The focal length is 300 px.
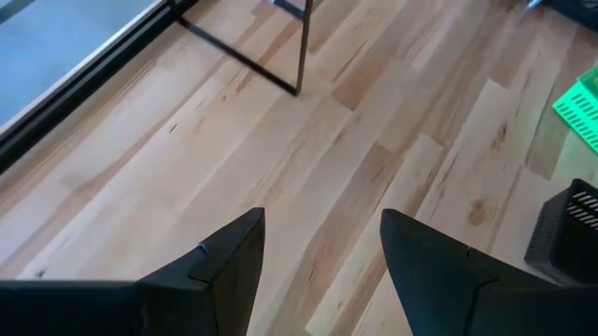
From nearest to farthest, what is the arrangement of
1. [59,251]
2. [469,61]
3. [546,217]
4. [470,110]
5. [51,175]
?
[59,251] → [51,175] → [546,217] → [470,110] → [469,61]

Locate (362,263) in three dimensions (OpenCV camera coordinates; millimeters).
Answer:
(69, 105, 342)

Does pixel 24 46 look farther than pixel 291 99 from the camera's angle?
Yes

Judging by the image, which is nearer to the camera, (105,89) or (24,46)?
(105,89)

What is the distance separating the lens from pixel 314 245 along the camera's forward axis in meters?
0.34

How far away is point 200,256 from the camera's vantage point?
0.07 meters

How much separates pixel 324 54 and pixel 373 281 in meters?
0.31

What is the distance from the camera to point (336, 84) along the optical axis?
41.7 centimetres

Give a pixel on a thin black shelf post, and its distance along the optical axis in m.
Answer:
(304,48), 0.312 m

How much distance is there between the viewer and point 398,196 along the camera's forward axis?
37.3 centimetres

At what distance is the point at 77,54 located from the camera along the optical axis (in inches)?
53.30

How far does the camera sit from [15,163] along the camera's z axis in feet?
1.10

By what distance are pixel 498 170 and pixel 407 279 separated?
0.39 meters

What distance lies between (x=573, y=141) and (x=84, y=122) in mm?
654

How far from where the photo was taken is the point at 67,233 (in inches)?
12.55

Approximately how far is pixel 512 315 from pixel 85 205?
15.38 inches

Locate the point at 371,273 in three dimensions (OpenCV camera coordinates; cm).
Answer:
(7.9, 11.5, 34.0)

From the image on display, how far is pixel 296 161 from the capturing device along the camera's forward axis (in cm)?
37.4
